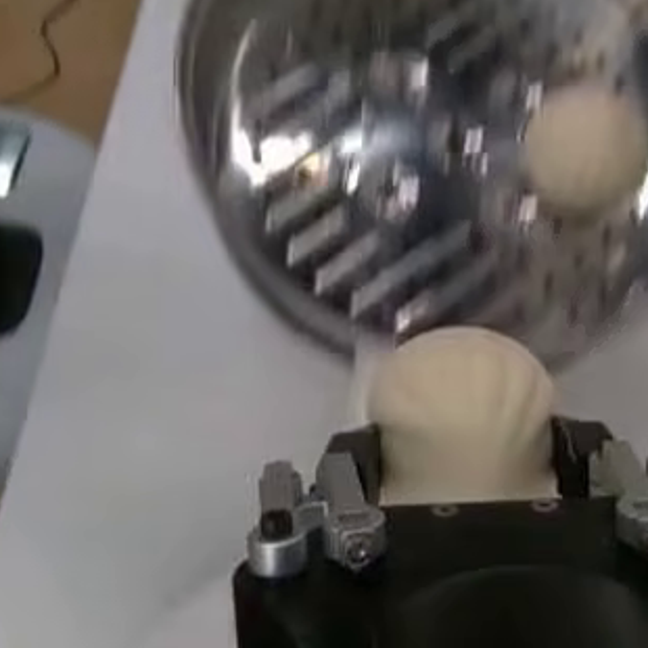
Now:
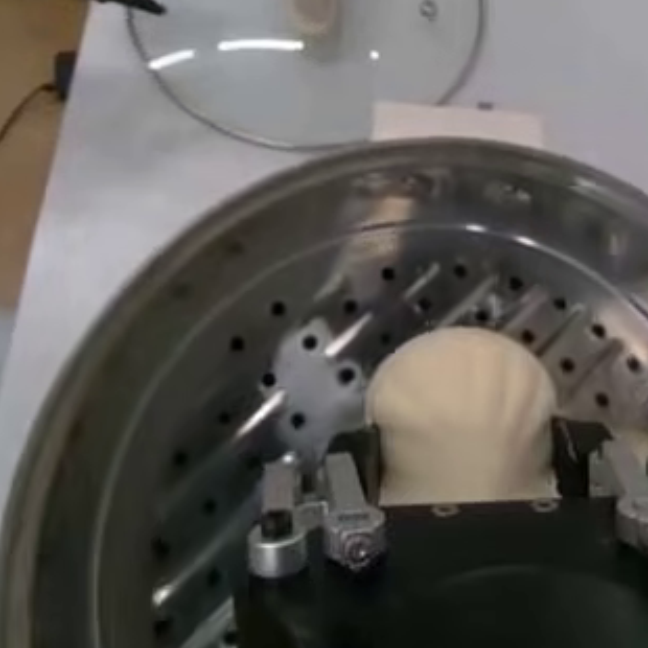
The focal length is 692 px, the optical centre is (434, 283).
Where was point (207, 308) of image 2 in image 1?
out of view
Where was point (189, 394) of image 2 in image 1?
[282, 29]
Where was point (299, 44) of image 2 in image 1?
out of view
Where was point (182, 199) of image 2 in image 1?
out of view
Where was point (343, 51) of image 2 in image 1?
out of view
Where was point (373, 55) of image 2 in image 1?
out of view
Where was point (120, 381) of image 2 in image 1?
out of view
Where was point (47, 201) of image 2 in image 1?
out of view
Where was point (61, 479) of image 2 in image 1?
[210, 23]
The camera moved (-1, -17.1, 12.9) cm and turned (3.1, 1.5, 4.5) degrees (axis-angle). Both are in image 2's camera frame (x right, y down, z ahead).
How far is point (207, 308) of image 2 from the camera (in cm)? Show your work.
Match in image 1: out of view, so can't triangulate
Estimated depth ~ 30.0 cm
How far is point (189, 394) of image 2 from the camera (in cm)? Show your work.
Match in image 1: (282, 29)
Lens distortion: small
Without the rotation = (282, 29) rotated by (-3.1, -1.5, -4.5) degrees = (248, 82)
Shift in y = 82 - 394 = -312 px
Pixels from centre = 82 - 283 = -201 px
Depth = (focal length * move down - pixels from centre * move ahead) / shift = (692 * (-17.1) - (-201) * 12.9) / (-312) = (-11833.2 - (-2592.9)) / (-312) = -9240.3 / (-312) = 29.6 cm
